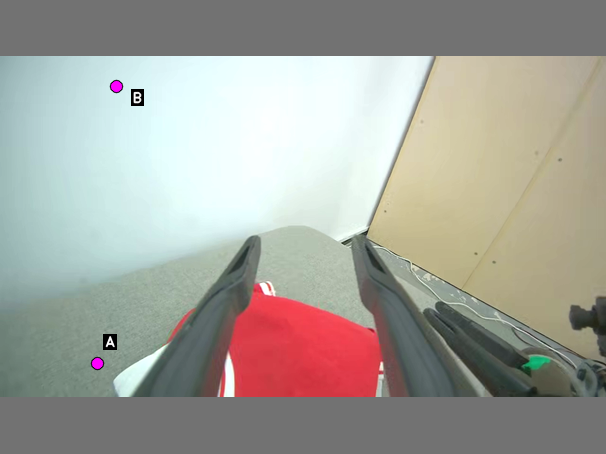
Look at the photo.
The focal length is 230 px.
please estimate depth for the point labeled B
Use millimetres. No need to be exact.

around 300 millimetres

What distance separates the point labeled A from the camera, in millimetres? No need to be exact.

around 211 millimetres

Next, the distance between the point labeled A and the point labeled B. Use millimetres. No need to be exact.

around 334 millimetres

